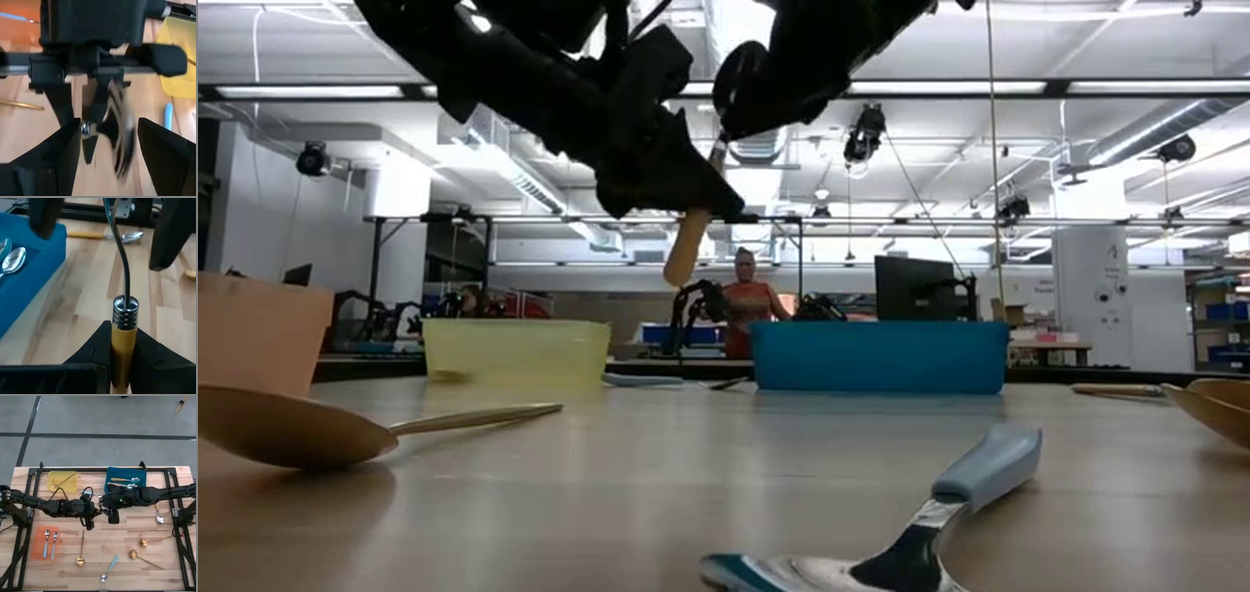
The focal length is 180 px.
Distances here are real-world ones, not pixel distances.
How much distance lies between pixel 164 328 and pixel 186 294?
9.3cm

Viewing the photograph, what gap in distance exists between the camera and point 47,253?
300mm

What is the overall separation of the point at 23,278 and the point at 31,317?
6.3 centimetres

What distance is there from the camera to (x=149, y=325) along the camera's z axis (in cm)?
27.1

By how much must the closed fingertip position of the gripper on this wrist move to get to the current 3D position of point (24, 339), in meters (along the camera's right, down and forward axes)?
(-0.118, 0.043, 0.144)

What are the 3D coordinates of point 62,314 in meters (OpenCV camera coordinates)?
(-0.056, 0.029, 0.284)

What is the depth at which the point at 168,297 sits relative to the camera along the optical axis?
12.25 inches

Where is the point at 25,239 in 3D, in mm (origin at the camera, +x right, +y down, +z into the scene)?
(-162, -128, 398)

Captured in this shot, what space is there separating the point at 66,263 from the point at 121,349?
12.79 inches

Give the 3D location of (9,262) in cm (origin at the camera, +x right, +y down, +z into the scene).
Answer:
(-17.4, -6.7, 34.9)

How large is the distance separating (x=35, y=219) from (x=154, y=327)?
24.7cm

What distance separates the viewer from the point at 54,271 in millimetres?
353

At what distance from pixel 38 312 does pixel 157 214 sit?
422mm

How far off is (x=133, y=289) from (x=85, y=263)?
0.391ft

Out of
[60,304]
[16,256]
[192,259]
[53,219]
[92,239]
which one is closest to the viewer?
[53,219]

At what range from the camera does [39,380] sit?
3.5cm

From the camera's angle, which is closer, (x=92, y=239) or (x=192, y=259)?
(x=192, y=259)

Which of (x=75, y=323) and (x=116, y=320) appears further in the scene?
(x=75, y=323)

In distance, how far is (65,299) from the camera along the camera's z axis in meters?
0.305

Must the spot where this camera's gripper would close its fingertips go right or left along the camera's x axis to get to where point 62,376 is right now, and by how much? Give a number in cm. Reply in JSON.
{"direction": "left", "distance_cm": 1.9}

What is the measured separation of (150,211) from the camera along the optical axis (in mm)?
477

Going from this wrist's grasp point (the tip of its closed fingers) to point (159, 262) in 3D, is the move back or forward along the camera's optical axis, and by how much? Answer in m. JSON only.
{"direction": "back", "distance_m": 0.053}

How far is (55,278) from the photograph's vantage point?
1.122 feet

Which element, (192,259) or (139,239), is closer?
(192,259)

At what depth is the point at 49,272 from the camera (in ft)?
1.090

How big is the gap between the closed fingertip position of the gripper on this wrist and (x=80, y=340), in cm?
15.5

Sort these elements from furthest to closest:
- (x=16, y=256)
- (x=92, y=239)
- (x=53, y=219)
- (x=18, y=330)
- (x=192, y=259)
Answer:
(x=92, y=239)
(x=192, y=259)
(x=16, y=256)
(x=18, y=330)
(x=53, y=219)
